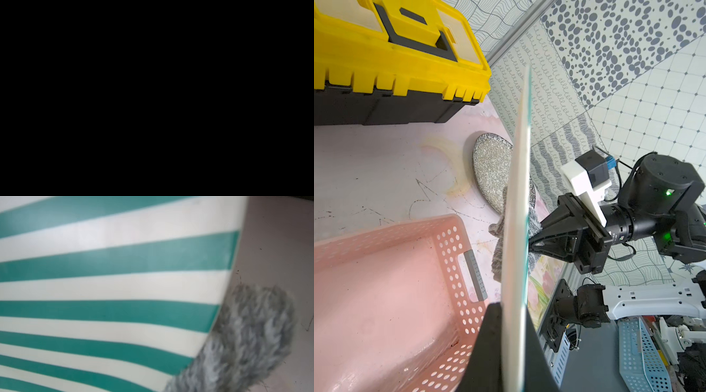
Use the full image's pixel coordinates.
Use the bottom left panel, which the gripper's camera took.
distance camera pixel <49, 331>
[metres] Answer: 0.085 metres
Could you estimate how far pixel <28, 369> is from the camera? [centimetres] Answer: 10.7 centimetres
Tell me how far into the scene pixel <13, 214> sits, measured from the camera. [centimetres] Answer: 6.4 centimetres
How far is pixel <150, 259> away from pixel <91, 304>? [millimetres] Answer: 30 millimetres
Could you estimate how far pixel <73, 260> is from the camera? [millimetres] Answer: 63 millimetres
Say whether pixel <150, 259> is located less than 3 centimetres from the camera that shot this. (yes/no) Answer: no
